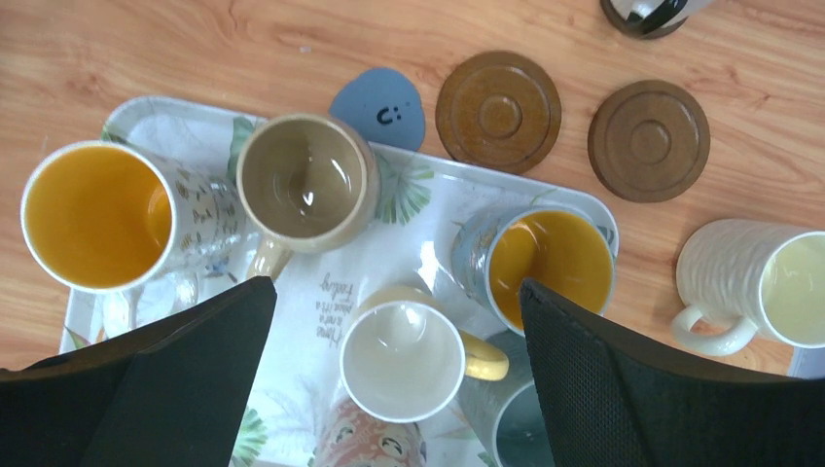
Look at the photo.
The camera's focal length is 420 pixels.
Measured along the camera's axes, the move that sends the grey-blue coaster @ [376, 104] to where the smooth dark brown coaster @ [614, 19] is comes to 21.0 centimeters right, 7.8 centimeters up and 0.5 centimeters forward.
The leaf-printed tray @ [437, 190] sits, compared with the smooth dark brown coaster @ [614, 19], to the left in the photo.
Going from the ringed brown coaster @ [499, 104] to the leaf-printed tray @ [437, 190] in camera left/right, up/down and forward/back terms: 5.4 centimeters left, 7.5 centimeters down and 0.2 centimeters forward.
